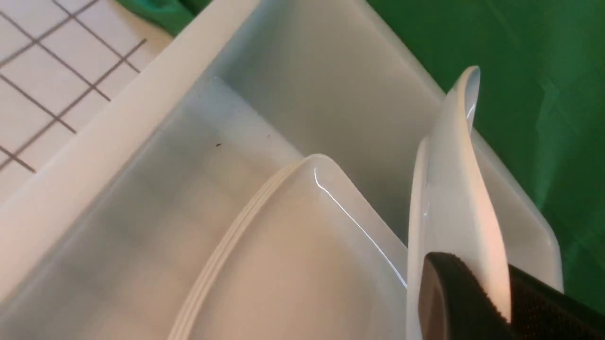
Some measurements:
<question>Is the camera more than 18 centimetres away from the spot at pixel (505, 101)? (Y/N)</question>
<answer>Y</answer>
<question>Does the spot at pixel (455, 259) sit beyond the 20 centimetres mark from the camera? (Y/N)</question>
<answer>N</answer>
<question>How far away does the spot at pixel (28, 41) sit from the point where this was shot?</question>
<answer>About 29.7 centimetres</answer>
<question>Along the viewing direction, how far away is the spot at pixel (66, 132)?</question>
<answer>About 28.9 centimetres</answer>
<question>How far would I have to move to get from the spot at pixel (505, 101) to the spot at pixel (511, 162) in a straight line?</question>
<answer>About 7.2 centimetres</answer>
